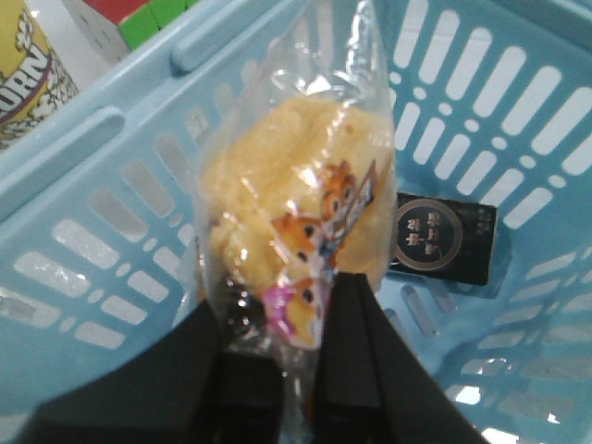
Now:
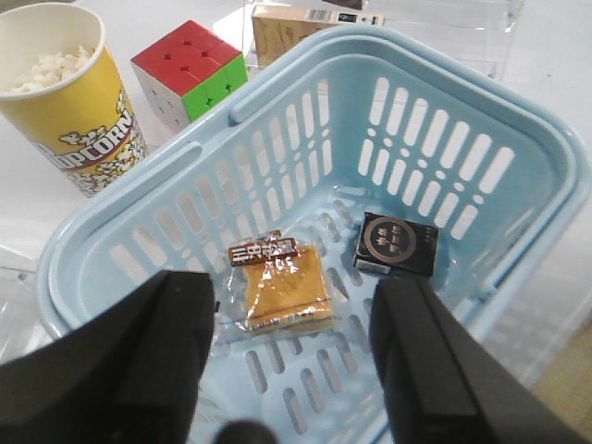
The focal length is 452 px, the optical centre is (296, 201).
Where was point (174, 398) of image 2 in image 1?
on the gripper
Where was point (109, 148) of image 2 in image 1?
[15, 102]
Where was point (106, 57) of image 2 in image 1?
out of view
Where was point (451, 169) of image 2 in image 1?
[519, 137]
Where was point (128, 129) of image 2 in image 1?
[42, 74]
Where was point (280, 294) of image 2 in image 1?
hidden
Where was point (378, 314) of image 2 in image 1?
on the gripper
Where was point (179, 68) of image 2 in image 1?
out of view
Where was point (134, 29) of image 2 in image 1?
out of view
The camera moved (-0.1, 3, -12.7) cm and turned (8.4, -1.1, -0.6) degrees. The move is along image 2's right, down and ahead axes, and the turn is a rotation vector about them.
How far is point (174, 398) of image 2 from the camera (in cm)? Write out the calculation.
Same point in image 1: it moves with the camera, so can't triangulate
Depth ≈ 7.5 cm
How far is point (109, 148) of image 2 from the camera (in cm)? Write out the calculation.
Same point in image 1: (15, 102)
Lens distortion: small
Corrected for the turn = (15, 102) rotated by (-8.4, 1.1, 0.6) degrees = (33, 168)
Disparity in x = 33 - 109 = -76 px
Pixels from centre = 33 - 296 = -263 px
Depth = (focal length × move right - pixels from centre × move ahead) / disparity = (452 × (-0.1) - (-263) × (-12.7)) / (-76) = (-45.2 - 3340.1) / (-76) = -3385.3 / (-76) = 44.5 cm
